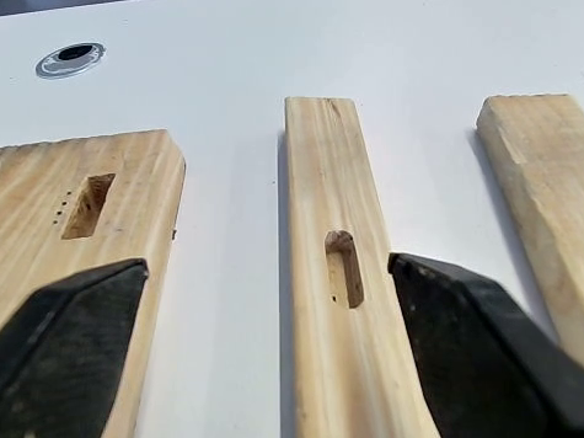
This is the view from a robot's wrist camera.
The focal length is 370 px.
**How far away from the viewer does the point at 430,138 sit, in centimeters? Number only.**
19.6

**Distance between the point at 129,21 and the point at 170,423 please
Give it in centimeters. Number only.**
33.4

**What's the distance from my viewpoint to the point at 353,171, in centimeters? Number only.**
16.5

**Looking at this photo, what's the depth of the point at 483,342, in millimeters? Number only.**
61

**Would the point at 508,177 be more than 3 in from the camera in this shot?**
yes

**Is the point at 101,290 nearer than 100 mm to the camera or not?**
yes

